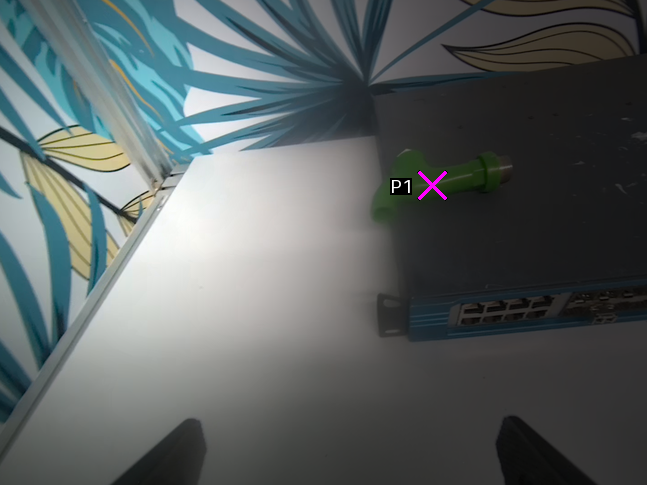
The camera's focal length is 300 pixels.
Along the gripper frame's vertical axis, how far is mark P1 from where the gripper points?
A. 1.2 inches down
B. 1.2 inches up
B. 1.2 inches up
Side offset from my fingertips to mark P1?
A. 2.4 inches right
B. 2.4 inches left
A. 2.4 inches right
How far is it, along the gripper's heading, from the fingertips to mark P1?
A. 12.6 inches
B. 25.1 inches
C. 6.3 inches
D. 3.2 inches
C. 6.3 inches
